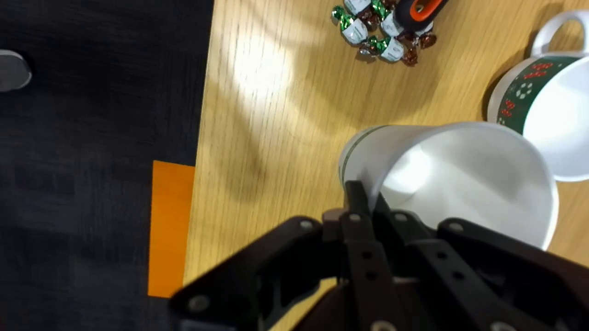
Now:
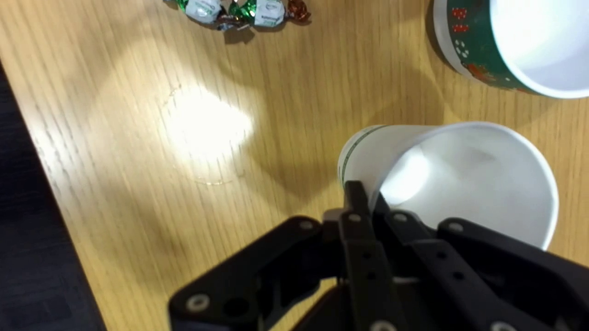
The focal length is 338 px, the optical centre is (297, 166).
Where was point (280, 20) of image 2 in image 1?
[397, 59]
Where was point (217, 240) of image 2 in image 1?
[288, 180]
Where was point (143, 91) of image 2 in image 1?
[290, 67]
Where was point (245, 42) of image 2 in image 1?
[368, 62]
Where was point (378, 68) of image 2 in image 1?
[441, 111]
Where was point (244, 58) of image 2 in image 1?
[362, 71]
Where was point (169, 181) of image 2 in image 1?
[277, 130]
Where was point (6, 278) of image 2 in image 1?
[29, 142]
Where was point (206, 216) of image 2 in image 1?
[289, 162]
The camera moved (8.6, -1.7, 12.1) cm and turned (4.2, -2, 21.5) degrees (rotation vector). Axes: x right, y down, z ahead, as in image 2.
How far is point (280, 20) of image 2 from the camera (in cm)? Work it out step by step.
In image 1: (397, 59)
Lens distortion: small
With the camera's turn undone = (397, 59) rotated by (-4.2, 2, -21.5) degrees = (366, 54)
Parallax in x = 366 − 280 = 86 px
Pixels from centre = 366 − 297 = 69 px
Depth = (focal length × move right − pixels from centre × move ahead) / parallax = (338 × 8.6 − 69 × 12.1) / 86 = (2906.8 − 834.9) / 86 = 2071.9 / 86 = 24.1 cm
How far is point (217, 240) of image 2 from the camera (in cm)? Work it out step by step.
In image 1: (288, 180)
Lens distortion: small
With the camera's turn undone = (288, 180) rotated by (-4.2, 2, -21.5) degrees = (310, 205)
Parallax in x = 310 − 217 = 93 px
Pixels from centre = 310 − 297 = 13 px
Depth = (focal length × move right − pixels from centre × move ahead) / parallax = (338 × 8.6 − 13 × 12.1) / 93 = (2906.8 − 157.3) / 93 = 2749.5 / 93 = 29.6 cm
